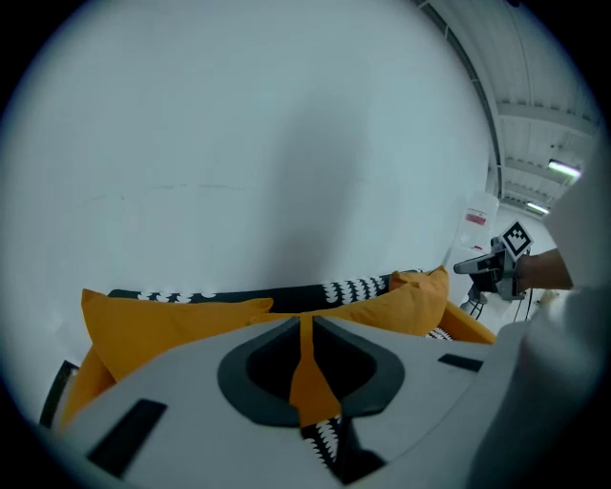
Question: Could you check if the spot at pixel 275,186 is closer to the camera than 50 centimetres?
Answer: yep

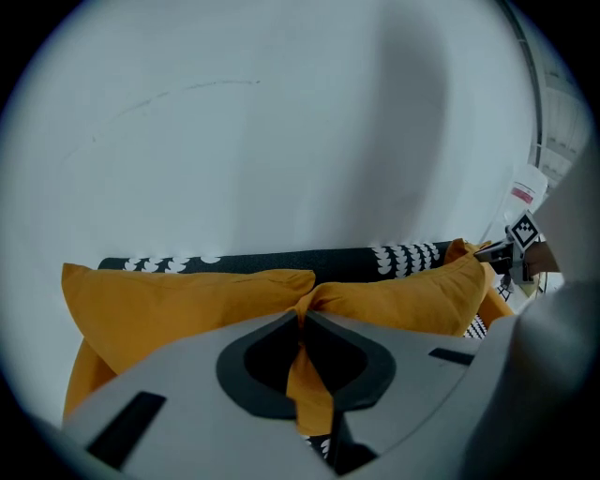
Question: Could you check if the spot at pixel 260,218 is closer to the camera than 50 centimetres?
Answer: yep

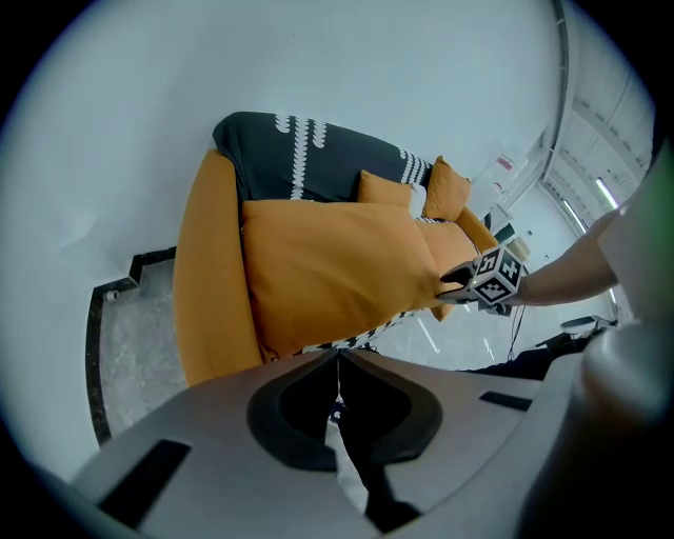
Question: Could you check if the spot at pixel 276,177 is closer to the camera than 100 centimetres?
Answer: yep

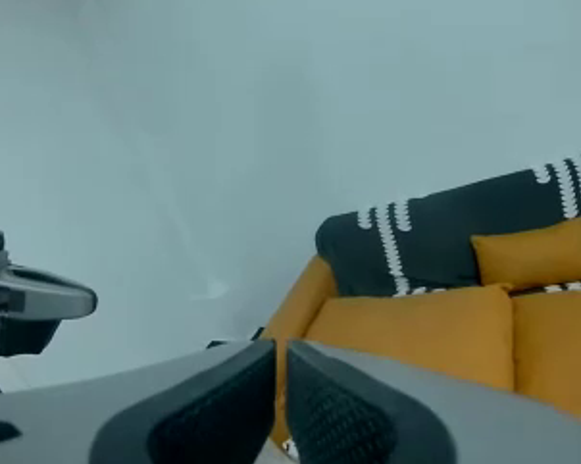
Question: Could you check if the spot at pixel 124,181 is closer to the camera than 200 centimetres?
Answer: yep

